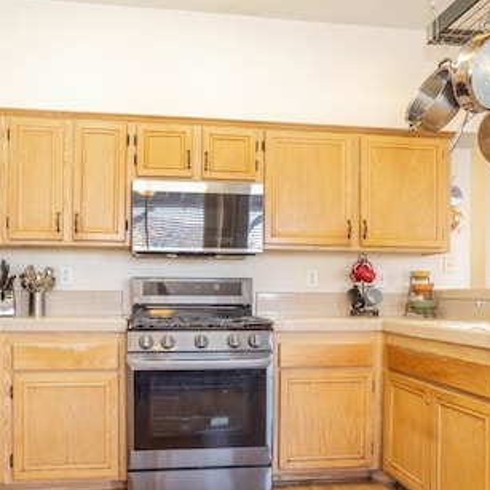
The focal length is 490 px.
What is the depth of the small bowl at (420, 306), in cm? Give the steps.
Opposite edges: (406, 303), (437, 308)
Real span ≈ 20.1 cm
Span in the image = √((437 - 406)² + (308 - 303)²) = 31 px
Distance = focal length · real span / span in the image = 490 · 20.1 / 31 = 317.7 cm
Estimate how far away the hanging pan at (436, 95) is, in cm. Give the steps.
Opposite edges: (453, 68), (408, 126)
Real span ≈ 36.2 cm
Span in the image = √((453 - 408)² + (126 - 68)²) = 73 px
Distance = focal length · real span / span in the image = 490 · 36.2 / 73 = 243.0 cm
